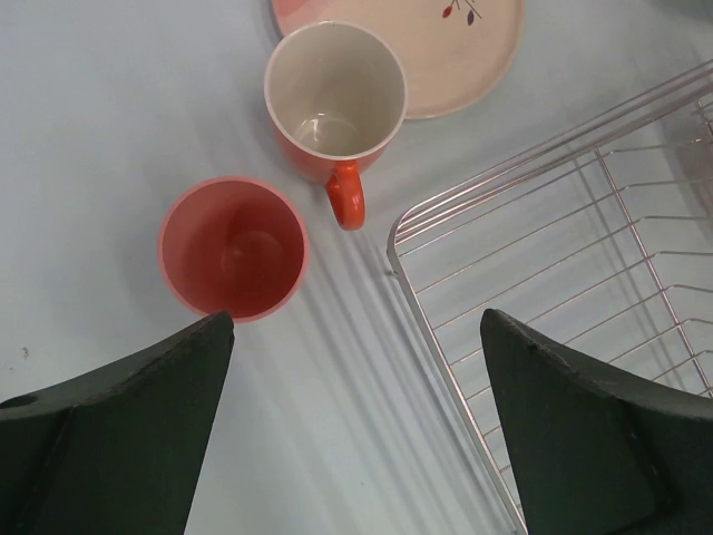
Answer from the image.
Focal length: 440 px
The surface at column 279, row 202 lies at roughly 243mm from the camera.
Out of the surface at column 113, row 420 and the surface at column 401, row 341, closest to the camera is the surface at column 113, row 420.
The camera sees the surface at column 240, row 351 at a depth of 325mm.
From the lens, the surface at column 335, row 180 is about 260mm away.
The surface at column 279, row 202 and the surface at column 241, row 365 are 143mm apart.
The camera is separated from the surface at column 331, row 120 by 341mm.
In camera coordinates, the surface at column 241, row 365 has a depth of 325mm.
